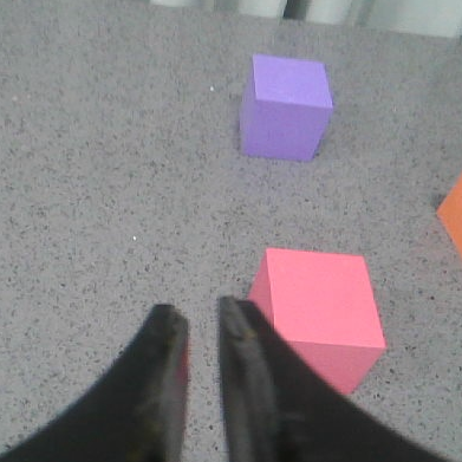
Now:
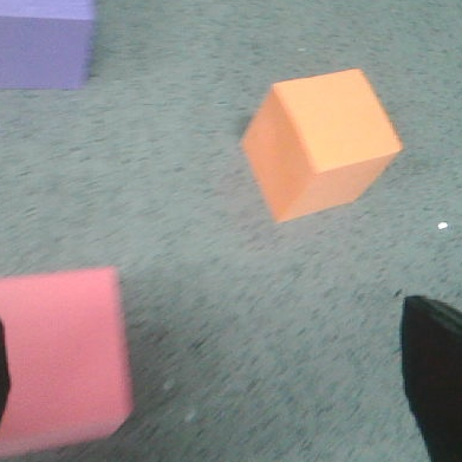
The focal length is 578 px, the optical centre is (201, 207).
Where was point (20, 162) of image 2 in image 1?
[269, 203]
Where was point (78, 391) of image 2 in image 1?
[347, 326]
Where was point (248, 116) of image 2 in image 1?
[440, 194]
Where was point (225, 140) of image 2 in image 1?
[422, 208]
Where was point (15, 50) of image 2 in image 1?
[275, 126]
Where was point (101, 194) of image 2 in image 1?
[328, 231]
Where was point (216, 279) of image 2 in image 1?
[423, 305]
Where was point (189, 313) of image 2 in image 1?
[403, 325]
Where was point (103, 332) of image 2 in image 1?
[361, 293]
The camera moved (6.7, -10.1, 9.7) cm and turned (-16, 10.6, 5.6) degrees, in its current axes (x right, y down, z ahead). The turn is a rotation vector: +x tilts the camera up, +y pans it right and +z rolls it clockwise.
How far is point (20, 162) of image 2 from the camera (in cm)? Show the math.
Same point in image 1: (269, 203)
Lens distortion: small
Corrected for the turn = (269, 203) rotated by (16, -10.6, -5.6) degrees = (153, 35)
Parallax in x = 153 - 20 = 133 px
Pixels from centre = 153 - 201 = -48 px
Depth = (focal length × move right - pixels from centre × move ahead) / parallax = (578 × 6.7 - (-48) × 9.7) / 133 = (3872.6 - (-465.6)) / 133 = 4338.2 / 133 = 32.6 cm
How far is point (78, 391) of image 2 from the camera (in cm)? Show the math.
Same point in image 1: (347, 326)
Lens distortion: small
Corrected for the turn = (347, 326) rotated by (16, -10.6, -5.6) degrees = (238, 153)
Parallax in y = 153 - 391 = -238 px
Pixels from centre = 153 - 207 = -54 px
Depth = (focal length × move down - pixels from centre × move ahead) / parallax = (578 × (-10.1) - (-54) × 9.7) / (-238) = (-5837.8 - (-523.8)) / (-238) = -5314 / (-238) = 22.3 cm
